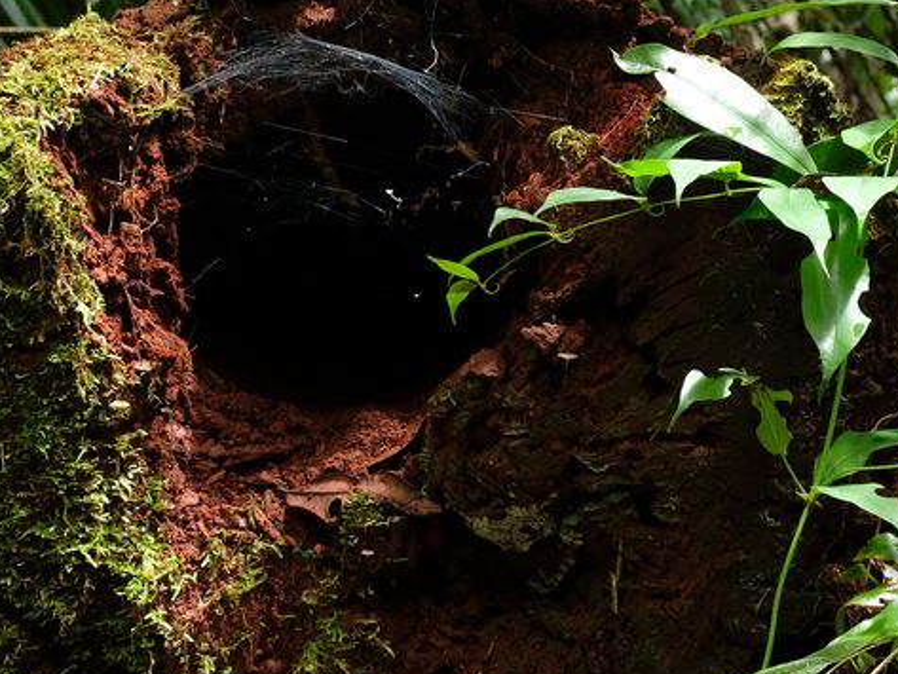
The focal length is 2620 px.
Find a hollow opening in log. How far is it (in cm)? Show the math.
Position in the image: (333, 224)
Endpoints: (331, 42), (333, 405)
Size in the image = √((333 - 331)² + (405 - 42)²) = 363 px
Real size ≈ 19.0 cm
Distance from the camera = focal length × real size / size in the image = 2620 × 19.0 / 363 = 137.1 cm
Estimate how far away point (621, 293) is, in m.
1.194
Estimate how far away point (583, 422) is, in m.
1.180
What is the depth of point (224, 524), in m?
1.212
